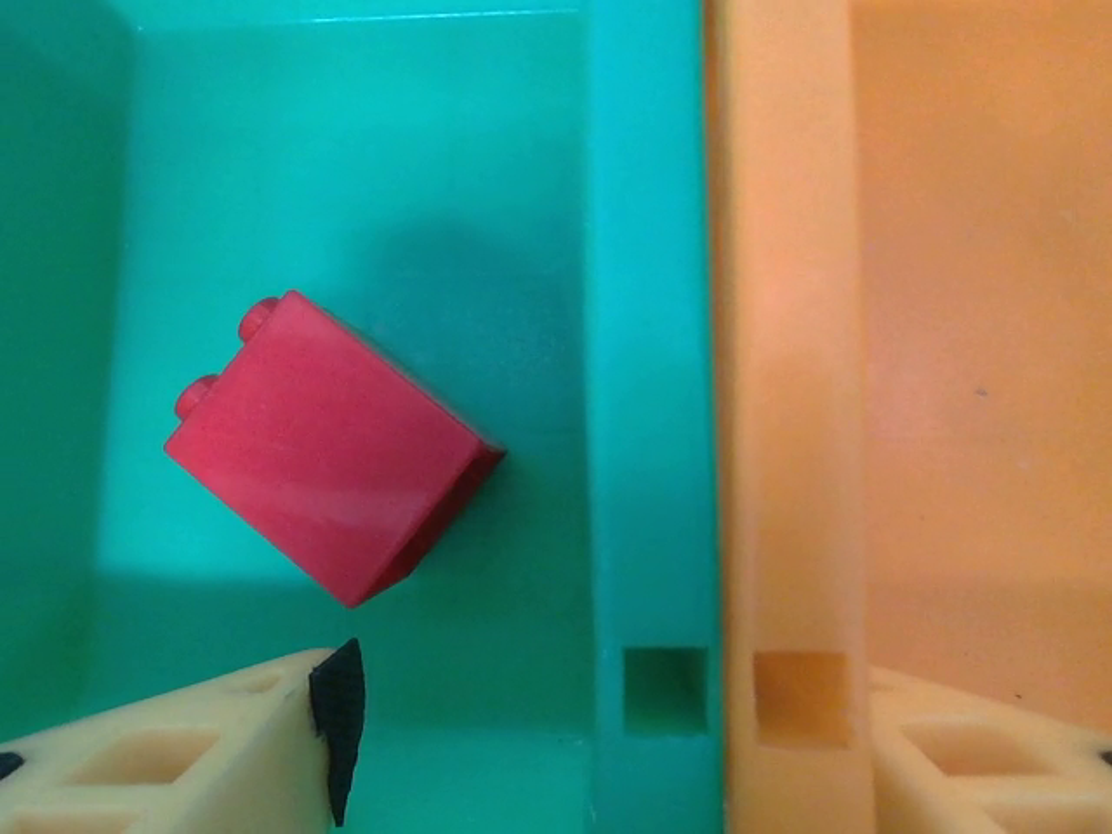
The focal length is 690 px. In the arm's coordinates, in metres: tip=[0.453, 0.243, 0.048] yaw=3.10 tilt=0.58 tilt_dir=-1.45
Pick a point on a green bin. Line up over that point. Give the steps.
Green bin: at (350, 209)
Spot straight below the gripper: (578, 638)
Offset right in the image: about -0.043 m
Offset up in the image: about 0.083 m
Image right, in the arm's axes = (cos(yaw), sin(yaw)) = (cos(3.10), sin(3.10)) = (-0.999, 0.042)
Image up, in the arm's axes = (-sin(yaw), cos(yaw)) = (-0.042, -0.999)
Move = offset right * image right + offset up * image up = -0.043 * (-0.999, 0.042) + 0.083 * (-0.042, -0.999) = (0.039, -0.085) m
Goal = tip + move = (0.453, 0.243) + (0.039, -0.085) = (0.492, 0.158) m
Distance to move = sqrt(0.039^2 + (-0.085)^2) = 0.094 m
Lined up to begin with (within 0.02 m)? 0.094 >= 0.02, so no
